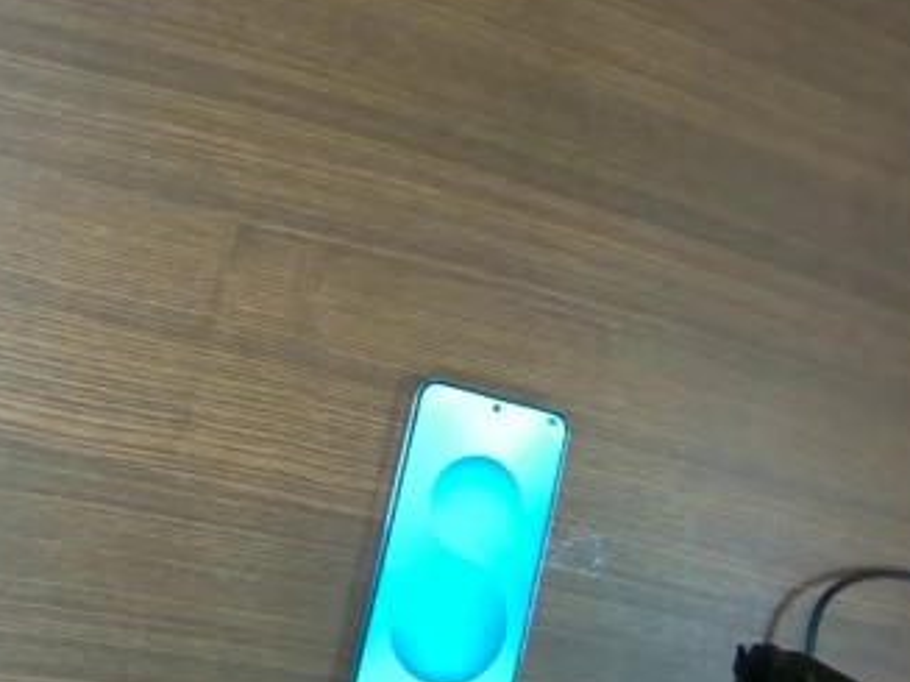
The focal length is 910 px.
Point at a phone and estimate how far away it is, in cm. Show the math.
Location: (485, 443)
Opposite edges: (381, 555), (536, 588)
Size in pixels = √((536 - 381)² + (588 - 555)²) = 158 px
Real size ≈ 6.8 cm
Depth = focal length · real size / size in pixels = 910 · 6.8 / 158 = 39.2 cm
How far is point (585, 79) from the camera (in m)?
0.407
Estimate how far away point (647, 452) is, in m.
0.405
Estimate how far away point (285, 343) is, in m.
0.365
